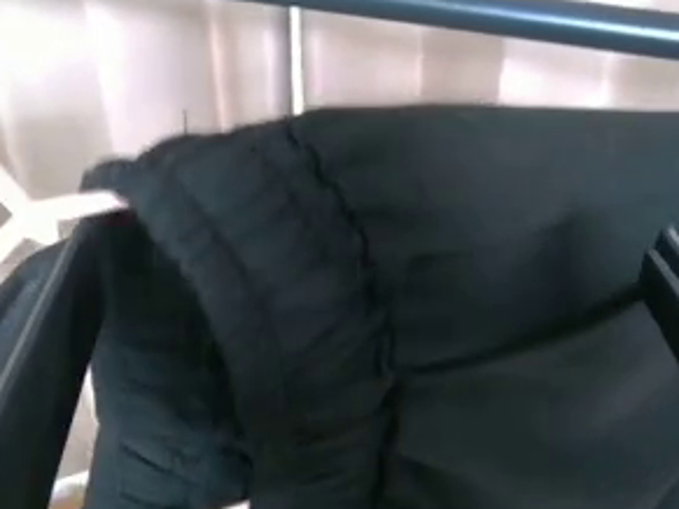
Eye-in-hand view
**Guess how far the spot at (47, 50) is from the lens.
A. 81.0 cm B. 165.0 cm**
A. 81.0 cm

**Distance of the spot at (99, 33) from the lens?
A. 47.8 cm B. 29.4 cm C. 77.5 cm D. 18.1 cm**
C. 77.5 cm

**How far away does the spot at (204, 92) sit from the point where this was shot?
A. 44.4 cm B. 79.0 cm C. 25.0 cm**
B. 79.0 cm

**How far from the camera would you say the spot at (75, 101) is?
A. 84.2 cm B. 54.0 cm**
A. 84.2 cm

